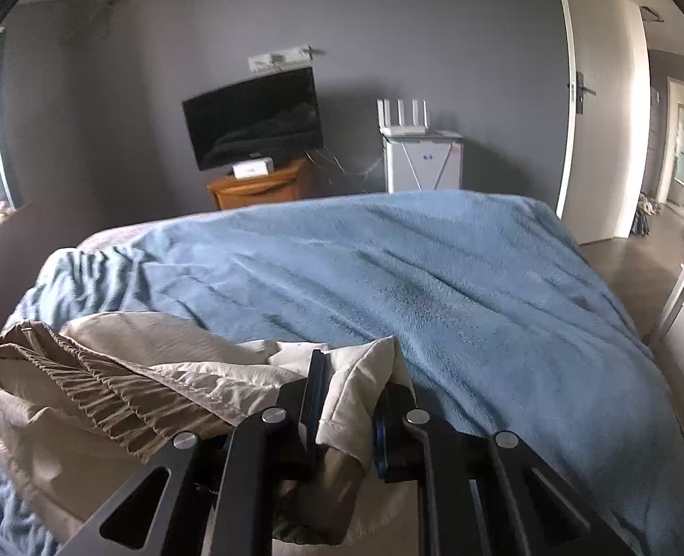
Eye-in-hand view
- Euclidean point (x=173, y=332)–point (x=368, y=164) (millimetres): 1403
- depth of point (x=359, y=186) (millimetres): 1539
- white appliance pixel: (x=423, y=163)
